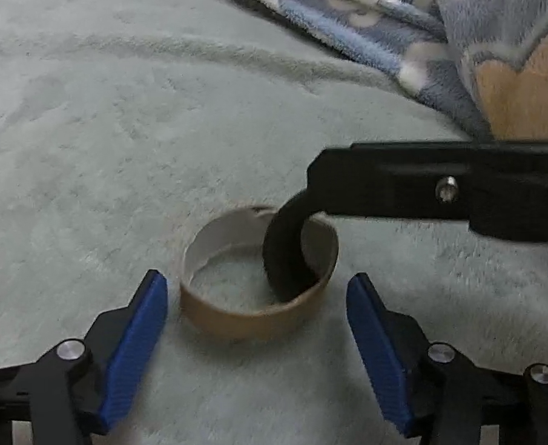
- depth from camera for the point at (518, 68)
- 6.9 in
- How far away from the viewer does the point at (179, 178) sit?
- 6.1 in
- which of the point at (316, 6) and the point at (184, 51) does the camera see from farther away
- The point at (316, 6)
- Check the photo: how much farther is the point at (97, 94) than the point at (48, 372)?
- 4.4 in
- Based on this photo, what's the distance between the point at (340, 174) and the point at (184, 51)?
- 7.0 in
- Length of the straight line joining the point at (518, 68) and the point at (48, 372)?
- 10.0 in
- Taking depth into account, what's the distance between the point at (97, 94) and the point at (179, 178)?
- 3.1 in
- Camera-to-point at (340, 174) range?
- 3.5 in
